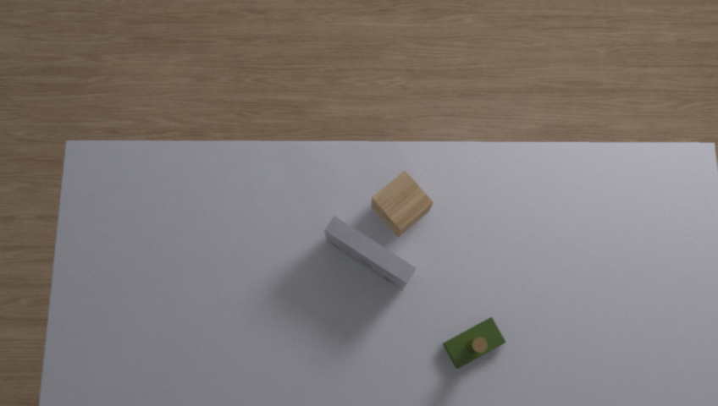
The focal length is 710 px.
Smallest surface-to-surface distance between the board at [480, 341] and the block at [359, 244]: 0.085 meters
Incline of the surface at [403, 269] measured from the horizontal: 0 deg
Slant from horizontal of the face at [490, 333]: 0 deg
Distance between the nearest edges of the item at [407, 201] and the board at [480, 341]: 0.149 meters
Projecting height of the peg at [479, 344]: 0.051 meters
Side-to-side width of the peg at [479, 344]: 0.018 meters
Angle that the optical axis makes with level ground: 77 deg
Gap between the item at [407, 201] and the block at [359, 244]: 0.035 meters
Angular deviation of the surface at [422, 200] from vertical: 90 deg
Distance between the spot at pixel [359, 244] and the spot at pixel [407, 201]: 0.089 meters
